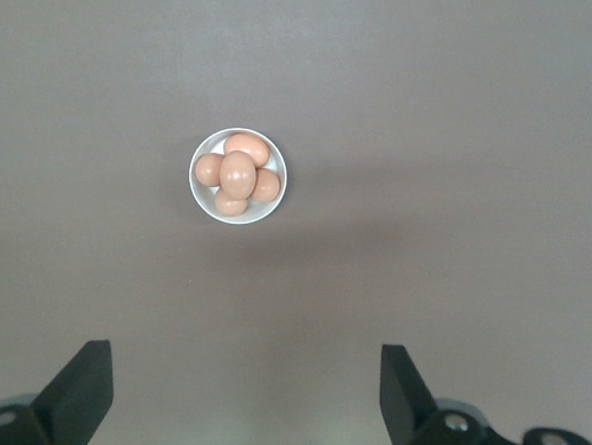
<question>Across and up/down, how far is the egg seen at (247, 143) from where the TCP is pointing?</question>
<answer>Left: 3 cm and up: 7 cm.</answer>
<question>From fingertips to the white bowl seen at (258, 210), what's the distance?</question>
<answer>41 cm.</answer>
